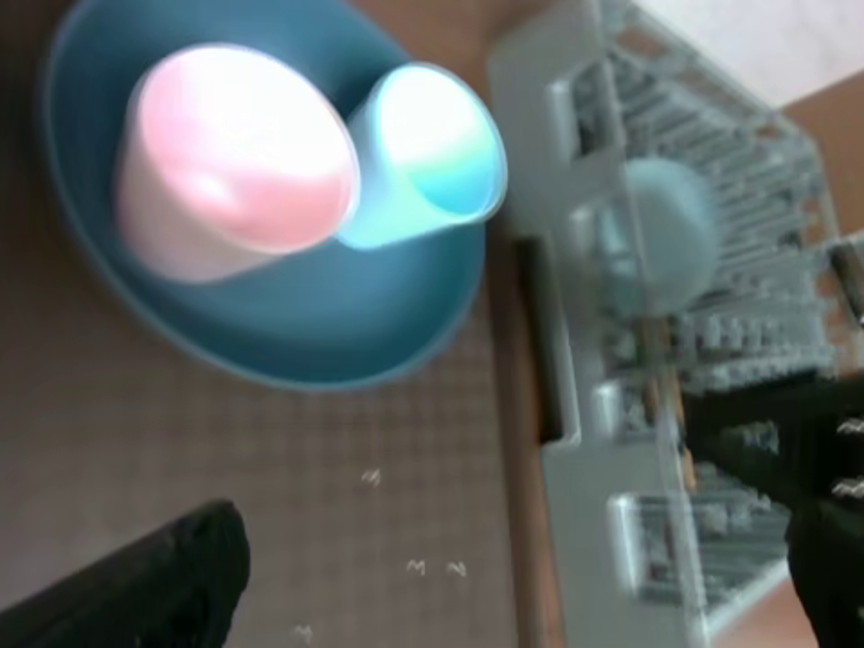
[request] If the image were spun a whole turn in its own plane, would the light blue cup at 425,134 lie to the right or left of the pink cup at 261,114?
[reply] right
[request] Which direction, right or left in the image, do you nudge the pink cup at 261,114 to move it farther from the light blue cup at 425,134?
[reply] left
